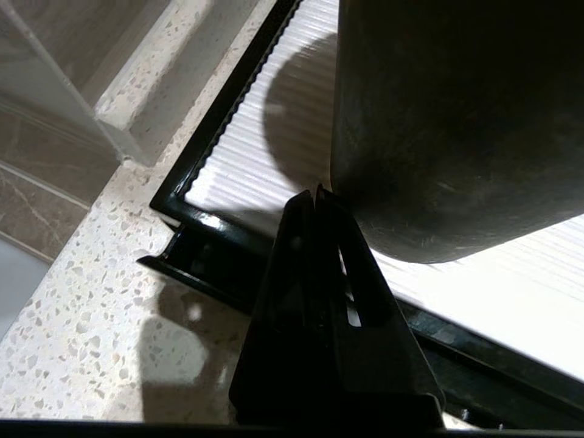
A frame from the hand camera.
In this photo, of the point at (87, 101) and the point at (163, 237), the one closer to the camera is the point at (87, 101).
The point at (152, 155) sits 20.3 cm from the camera.
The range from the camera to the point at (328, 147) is 14.2 cm.
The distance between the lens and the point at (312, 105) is 14.8 cm.
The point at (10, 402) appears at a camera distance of 17.2 cm.
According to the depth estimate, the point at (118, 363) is 17.7 cm from the camera.
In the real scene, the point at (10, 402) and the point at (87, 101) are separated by 13.8 cm, point to point.
